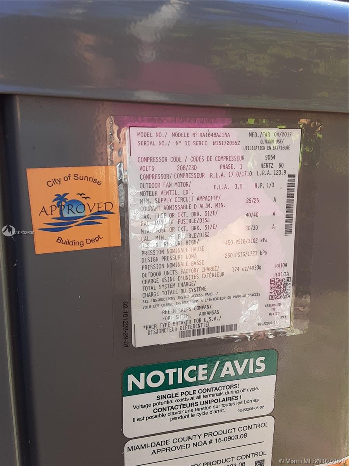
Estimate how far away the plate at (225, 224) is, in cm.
21.0
